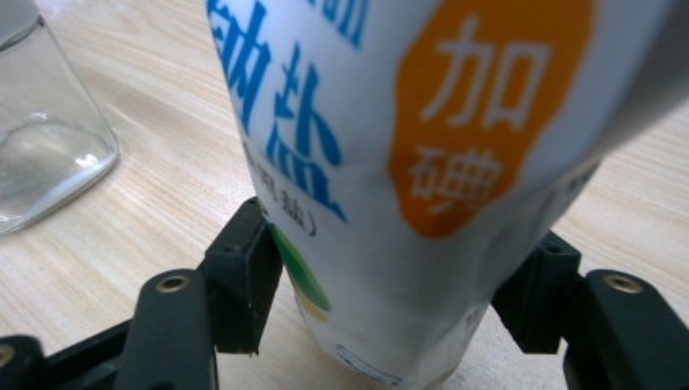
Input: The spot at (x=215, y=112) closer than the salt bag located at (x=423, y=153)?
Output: No
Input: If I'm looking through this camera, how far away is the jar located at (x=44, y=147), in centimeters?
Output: Around 16.9 cm
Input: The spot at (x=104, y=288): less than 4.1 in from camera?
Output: No
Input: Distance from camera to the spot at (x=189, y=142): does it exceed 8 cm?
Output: Yes
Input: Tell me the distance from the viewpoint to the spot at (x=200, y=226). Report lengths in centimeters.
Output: Around 15.1 cm
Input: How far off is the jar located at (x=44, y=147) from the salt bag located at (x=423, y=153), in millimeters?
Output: Around 202 mm
